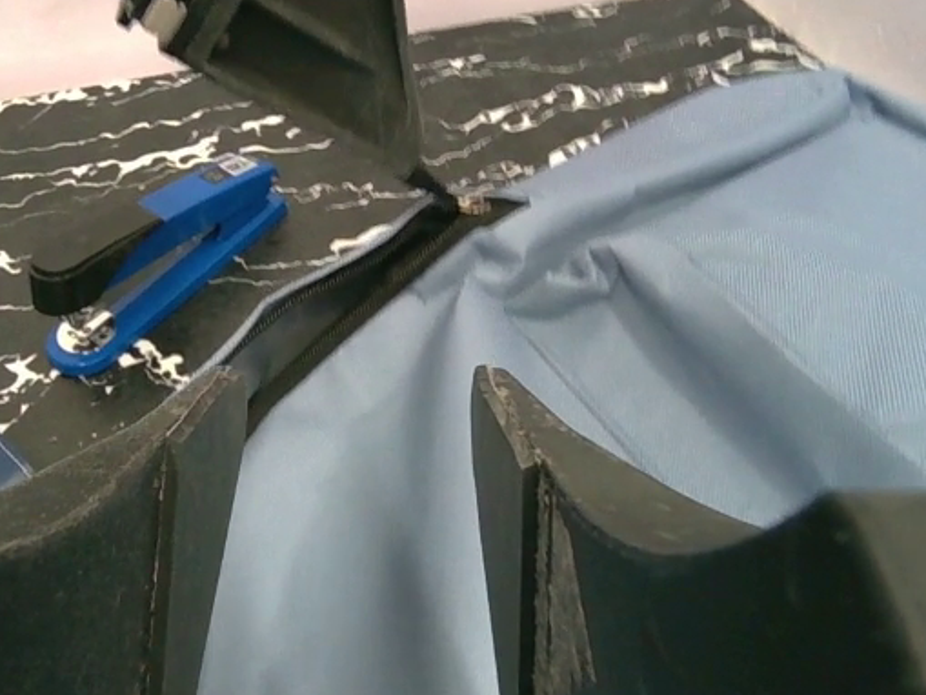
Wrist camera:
the blue stapler width, estimated: 2.4 inches
